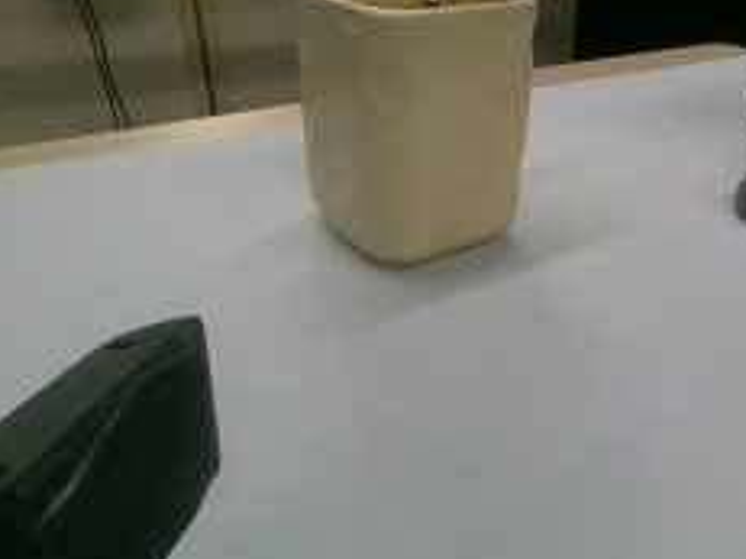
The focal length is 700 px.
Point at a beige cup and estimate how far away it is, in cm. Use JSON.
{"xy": [418, 111], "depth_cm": 26.6}
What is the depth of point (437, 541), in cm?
19.4
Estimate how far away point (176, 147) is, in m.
0.41
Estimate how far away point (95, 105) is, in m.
1.33
